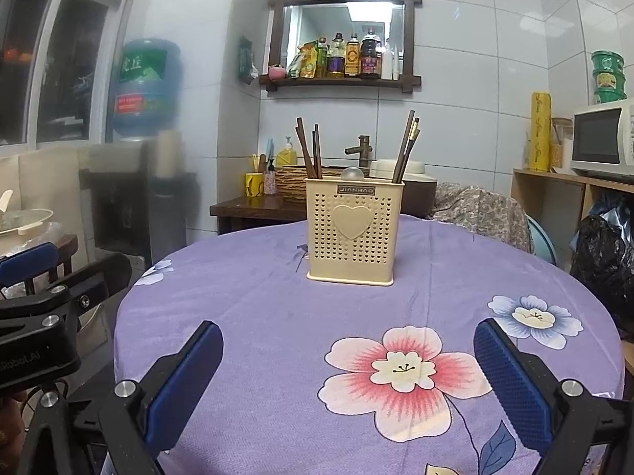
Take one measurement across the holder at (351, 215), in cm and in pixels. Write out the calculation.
Real size: about 13.1 cm
Edge pixels: (308, 230), (397, 233)
Apparent size = sqrt((397 - 308)^2 + (233 - 230)^2) = 89 px
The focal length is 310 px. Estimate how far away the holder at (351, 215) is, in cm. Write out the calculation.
Distance from the camera = focal length * real size / apparent size = 310 * 13.1 / 89 = 45.6 cm
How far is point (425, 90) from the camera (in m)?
1.359
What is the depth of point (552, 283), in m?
0.460
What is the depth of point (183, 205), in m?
1.169
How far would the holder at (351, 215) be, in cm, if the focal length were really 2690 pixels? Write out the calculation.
Distance from the camera = focal length * real size / apparent size = 2690 * 13.1 / 89 = 395.9 cm
